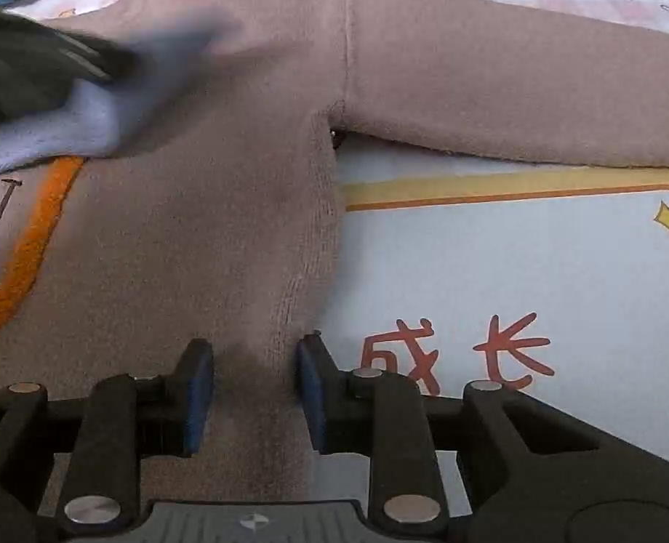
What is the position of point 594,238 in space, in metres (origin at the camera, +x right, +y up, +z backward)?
(0.096, 0.010, -0.183)

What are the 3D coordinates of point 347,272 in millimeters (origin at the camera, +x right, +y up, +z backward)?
(5, 0, -188)

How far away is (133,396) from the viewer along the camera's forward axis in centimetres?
8.6

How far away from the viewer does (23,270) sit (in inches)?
7.61

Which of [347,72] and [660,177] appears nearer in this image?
[660,177]

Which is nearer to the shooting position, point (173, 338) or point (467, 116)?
point (173, 338)

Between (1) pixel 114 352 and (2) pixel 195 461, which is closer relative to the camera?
(2) pixel 195 461

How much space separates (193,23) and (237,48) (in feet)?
0.14

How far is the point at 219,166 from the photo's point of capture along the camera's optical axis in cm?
20.9

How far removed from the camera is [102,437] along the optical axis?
71 millimetres

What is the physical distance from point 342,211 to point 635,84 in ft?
0.53

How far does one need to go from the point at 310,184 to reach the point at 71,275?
0.10m

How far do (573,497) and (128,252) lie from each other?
0.17 meters

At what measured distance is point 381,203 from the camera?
20.4 centimetres

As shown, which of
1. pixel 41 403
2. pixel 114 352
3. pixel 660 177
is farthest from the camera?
pixel 660 177

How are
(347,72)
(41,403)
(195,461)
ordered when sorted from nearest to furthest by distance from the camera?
(41,403), (195,461), (347,72)

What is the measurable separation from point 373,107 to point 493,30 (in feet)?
0.30

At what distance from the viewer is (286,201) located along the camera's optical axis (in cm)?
19.4

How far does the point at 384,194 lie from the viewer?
0.676 ft

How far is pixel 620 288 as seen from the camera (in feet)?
0.56

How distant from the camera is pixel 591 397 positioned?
15.1 cm

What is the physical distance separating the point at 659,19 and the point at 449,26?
0.483 feet

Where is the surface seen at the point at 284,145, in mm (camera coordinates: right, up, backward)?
(-19, 50, -210)
